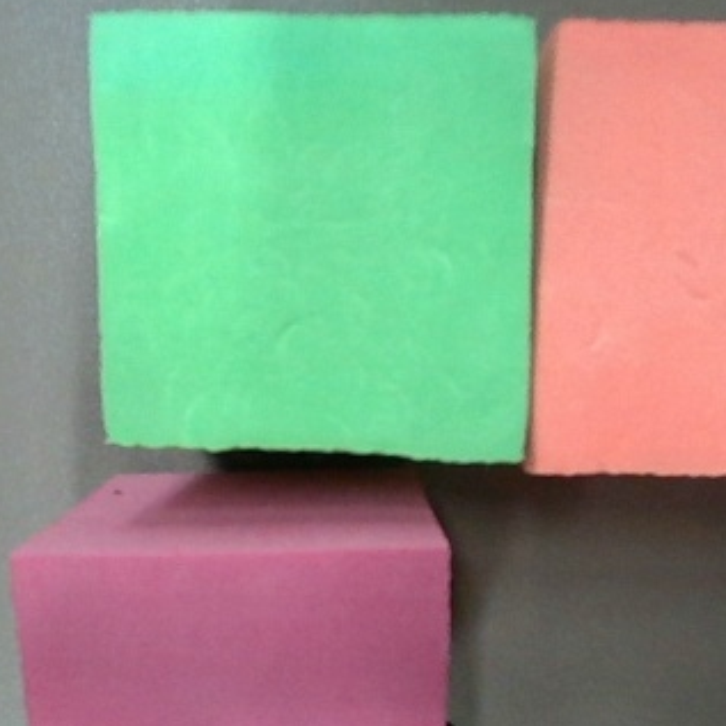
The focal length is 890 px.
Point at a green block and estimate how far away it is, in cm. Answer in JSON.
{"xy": [317, 177], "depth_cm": 11.7}
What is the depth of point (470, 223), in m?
0.117
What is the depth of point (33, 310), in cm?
18.4
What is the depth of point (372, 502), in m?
0.146
